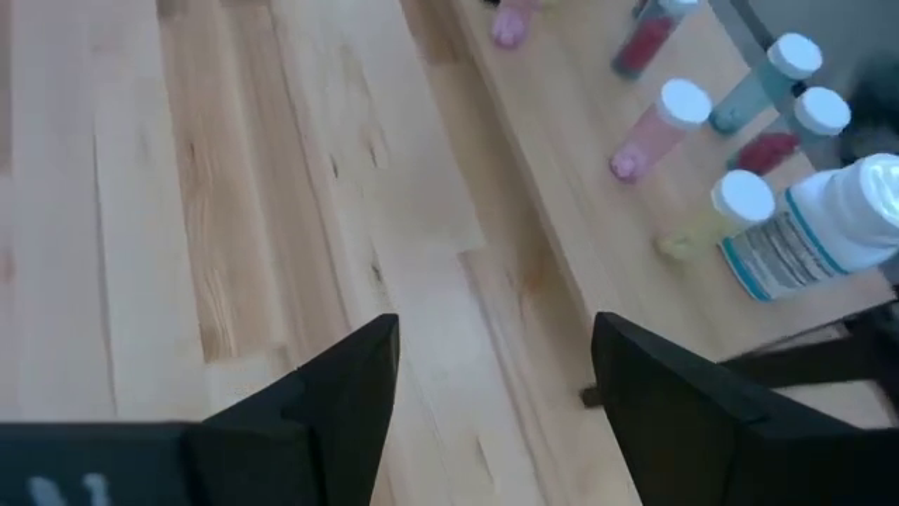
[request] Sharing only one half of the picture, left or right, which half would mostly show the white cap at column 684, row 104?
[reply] Right.
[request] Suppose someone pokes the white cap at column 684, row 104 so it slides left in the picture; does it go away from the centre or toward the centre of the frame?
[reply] Toward the centre.
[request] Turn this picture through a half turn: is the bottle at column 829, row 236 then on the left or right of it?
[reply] Left.
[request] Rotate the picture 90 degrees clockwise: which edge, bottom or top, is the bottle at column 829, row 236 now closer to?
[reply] Bottom.
